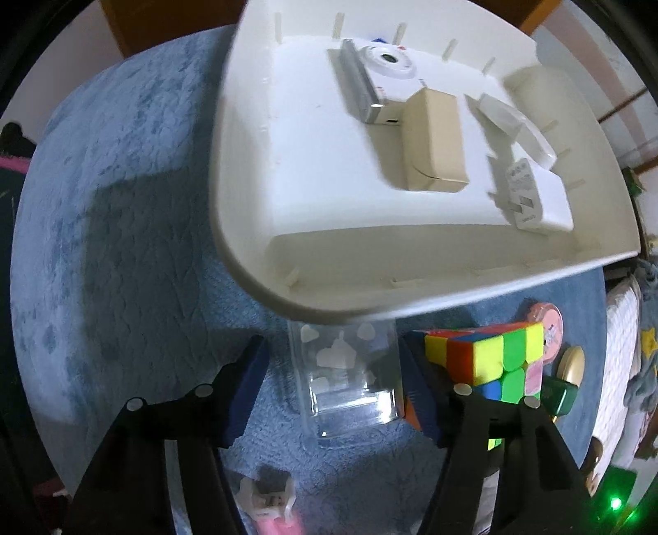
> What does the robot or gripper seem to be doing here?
It seems to be sorting or moving small objects between the table and the containers, though nothing clearly shows which one is next.
> Say whether the white charger seen at (535, 198) sits closer to the lens than the beige case seen at (432, 140) does. Write 1 for yes and 0 for no.
0
> Depth to point (283, 94), please. Give it in centimeters. Leave out the unit.
14.0
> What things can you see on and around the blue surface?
There is a white bin holding a silver camera-like device, a beige block and two white plug-like items, plus a clear container, a colourful puzzle cube, a small green item, a round pink item and a pink and white object.
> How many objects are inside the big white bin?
There are four objects in the white bin.
> camera to the puzzle cube seen at (485, 358) distance pls
Give it in centimeters. Leave out the unit.
7.7
> Tell me if point (413, 460) is nearer to the camera than 18 centimetres. Write 1 for yes and 0 for no.
1
